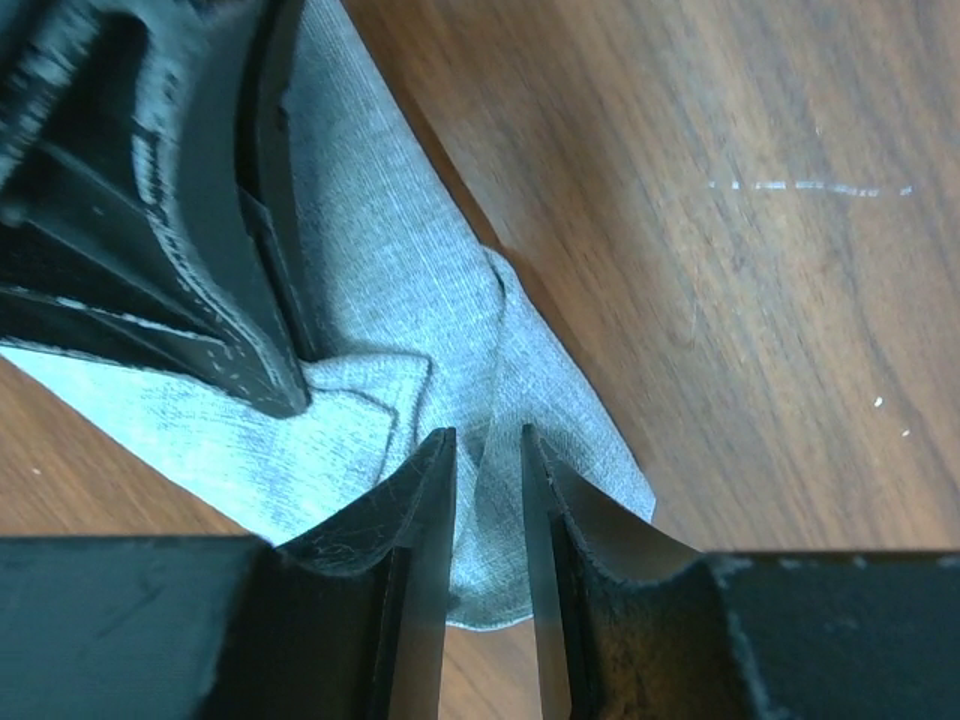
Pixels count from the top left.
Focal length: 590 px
How far is the fingertip position from the grey cloth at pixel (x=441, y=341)? No need to be exact. Reply in plain English. Answer: Around 0.03 metres, I'd say.
